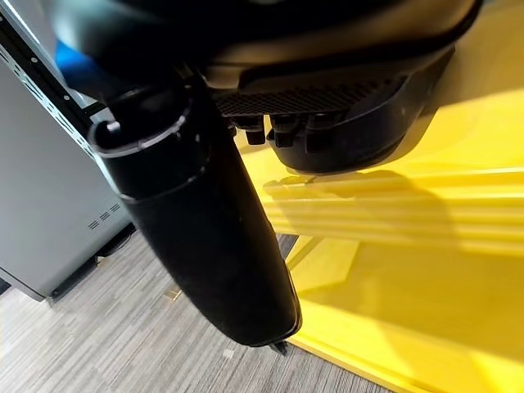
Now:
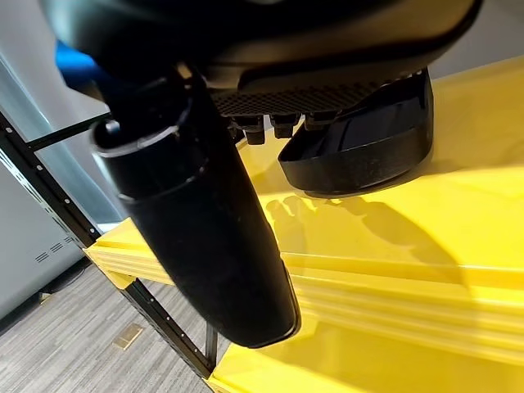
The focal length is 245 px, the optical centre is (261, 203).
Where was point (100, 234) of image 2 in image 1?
hidden
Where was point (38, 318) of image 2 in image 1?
[97, 277]
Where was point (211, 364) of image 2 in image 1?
hidden
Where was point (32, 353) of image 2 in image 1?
[96, 305]
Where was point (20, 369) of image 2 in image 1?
[87, 319]
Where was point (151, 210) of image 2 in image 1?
on the gripper
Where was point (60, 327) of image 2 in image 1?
[117, 284]
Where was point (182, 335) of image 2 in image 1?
hidden
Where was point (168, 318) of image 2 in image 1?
hidden
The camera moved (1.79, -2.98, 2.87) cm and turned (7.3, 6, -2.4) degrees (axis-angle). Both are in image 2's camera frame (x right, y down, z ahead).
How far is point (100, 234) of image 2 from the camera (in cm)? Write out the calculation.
In image 1: hidden, so can't triangulate
Depth ≈ 41.6 cm
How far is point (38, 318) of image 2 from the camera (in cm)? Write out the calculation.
In image 1: (97, 277)
Lens distortion: small
Corrected for the turn = (97, 277) rotated by (-7.3, -6, 2.4) degrees = (43, 312)
Shift in y = 312 − 318 = -6 px, too small to triangulate
Depth ≈ 140.4 cm
